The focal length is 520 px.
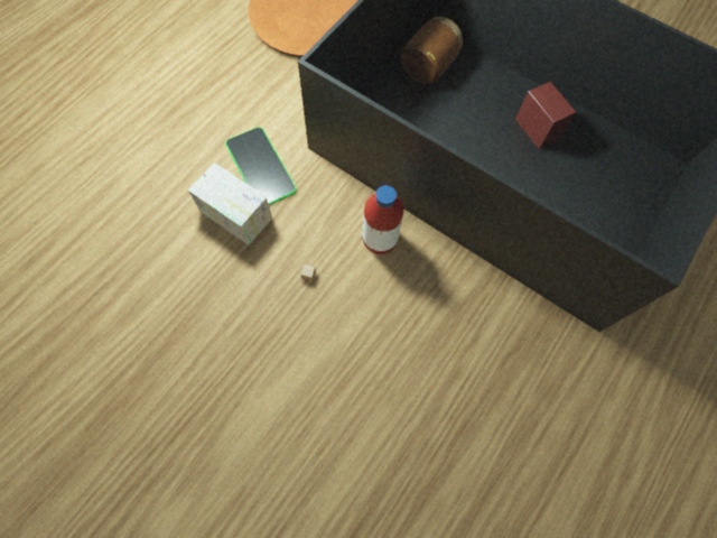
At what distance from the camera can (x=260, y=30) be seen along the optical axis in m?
1.055

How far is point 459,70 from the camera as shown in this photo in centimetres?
104.5

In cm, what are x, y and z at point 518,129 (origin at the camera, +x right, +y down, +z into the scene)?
(30.5, -26.6, 99.5)

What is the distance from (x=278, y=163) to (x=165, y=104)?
0.861 feet

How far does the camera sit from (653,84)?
0.893m

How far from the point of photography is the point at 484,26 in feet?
3.311

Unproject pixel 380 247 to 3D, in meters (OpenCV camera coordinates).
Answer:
(0.036, -0.036, 0.867)

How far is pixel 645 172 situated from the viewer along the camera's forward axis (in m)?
0.965

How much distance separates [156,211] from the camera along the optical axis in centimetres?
91.7

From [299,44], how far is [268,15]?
0.104 m

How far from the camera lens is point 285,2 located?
43.37 inches

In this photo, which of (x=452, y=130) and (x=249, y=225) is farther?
(x=452, y=130)

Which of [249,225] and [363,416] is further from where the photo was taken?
[249,225]

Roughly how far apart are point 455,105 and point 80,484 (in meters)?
0.900

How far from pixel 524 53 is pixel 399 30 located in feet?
0.804

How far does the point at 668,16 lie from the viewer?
1.115 metres

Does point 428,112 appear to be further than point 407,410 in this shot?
Yes

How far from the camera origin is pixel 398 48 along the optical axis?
104.8cm

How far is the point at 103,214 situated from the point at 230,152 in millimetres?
246

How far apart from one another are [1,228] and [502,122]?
0.922 meters

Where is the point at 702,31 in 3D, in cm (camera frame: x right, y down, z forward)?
(72.8, -50.0, 110.1)
